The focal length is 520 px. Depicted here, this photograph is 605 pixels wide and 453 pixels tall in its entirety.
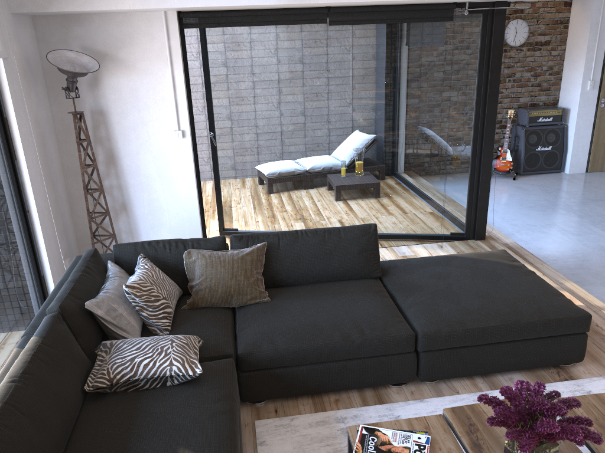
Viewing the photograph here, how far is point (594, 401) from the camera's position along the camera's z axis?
221 cm

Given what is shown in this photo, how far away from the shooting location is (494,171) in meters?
7.62

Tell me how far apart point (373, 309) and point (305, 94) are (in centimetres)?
245

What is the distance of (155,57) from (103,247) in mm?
1577

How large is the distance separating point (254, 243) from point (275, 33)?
7.24 feet

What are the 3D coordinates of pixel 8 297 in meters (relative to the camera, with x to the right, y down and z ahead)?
(-1.74, 0.37, 3.11)

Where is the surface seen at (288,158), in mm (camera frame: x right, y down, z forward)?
(-136, -719, 4934)

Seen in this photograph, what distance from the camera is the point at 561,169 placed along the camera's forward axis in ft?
25.5

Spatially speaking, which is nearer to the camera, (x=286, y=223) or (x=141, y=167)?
(x=141, y=167)

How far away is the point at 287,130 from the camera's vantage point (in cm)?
484

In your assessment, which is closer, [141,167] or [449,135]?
[141,167]

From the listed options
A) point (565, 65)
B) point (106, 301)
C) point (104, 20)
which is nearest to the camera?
point (106, 301)

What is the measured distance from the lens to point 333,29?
447 centimetres

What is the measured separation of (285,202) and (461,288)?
2.31 meters

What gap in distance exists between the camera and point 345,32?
4.46m

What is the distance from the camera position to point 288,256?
3.29 meters

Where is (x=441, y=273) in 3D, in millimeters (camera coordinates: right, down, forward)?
(899, 255, 3385)

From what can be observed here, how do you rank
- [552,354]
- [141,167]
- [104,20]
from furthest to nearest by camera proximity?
[141,167] > [104,20] > [552,354]

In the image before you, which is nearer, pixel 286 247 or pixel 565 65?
pixel 286 247

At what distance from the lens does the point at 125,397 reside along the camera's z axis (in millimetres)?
2325

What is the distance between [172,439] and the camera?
81.1 inches

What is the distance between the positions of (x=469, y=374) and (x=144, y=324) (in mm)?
1834

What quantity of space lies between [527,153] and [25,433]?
7.42m
